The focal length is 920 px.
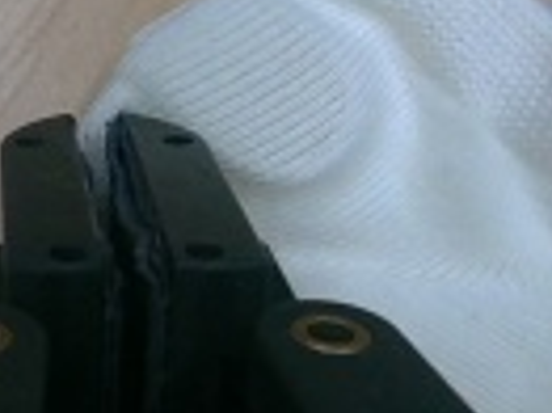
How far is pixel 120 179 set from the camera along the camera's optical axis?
0.100 m

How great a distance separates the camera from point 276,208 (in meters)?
0.109

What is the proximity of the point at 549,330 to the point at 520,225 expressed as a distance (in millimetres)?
12

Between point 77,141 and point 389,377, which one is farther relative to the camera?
point 77,141

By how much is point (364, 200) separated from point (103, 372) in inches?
1.64

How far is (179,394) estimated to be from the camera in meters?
0.082

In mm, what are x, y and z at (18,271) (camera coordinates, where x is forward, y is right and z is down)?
(78, -22, 6)

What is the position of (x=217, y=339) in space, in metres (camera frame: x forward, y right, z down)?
(0.082, -0.005, 0.012)

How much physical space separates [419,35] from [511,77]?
0.038 ft

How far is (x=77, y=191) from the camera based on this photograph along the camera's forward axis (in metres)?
0.092

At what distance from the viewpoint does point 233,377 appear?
0.268ft

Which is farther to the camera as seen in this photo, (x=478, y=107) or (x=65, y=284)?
(x=478, y=107)

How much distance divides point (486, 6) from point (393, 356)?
5.8 centimetres

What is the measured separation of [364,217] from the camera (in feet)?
0.364

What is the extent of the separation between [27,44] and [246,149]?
4.3cm

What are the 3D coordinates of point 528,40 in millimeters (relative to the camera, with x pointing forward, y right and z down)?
(119, 28, -20)

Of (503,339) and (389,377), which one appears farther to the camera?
(503,339)

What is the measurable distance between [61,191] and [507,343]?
54mm

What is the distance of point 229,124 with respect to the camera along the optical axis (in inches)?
4.20

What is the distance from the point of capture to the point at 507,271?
0.114 m

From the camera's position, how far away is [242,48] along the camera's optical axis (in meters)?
0.108
